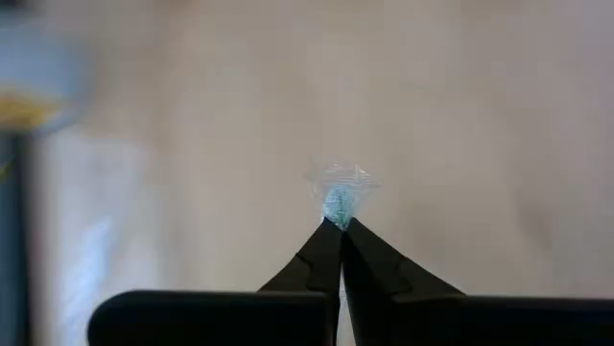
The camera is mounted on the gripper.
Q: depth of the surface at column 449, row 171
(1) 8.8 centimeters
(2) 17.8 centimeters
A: 2
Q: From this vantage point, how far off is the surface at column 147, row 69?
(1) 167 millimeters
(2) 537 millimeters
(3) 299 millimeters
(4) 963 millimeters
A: 3
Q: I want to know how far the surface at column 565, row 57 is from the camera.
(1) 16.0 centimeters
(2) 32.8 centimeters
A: 1
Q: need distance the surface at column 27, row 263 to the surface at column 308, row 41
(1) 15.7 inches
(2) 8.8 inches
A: 1
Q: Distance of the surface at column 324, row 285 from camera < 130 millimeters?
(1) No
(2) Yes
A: 2
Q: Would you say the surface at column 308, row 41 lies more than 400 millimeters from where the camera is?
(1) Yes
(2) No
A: 2
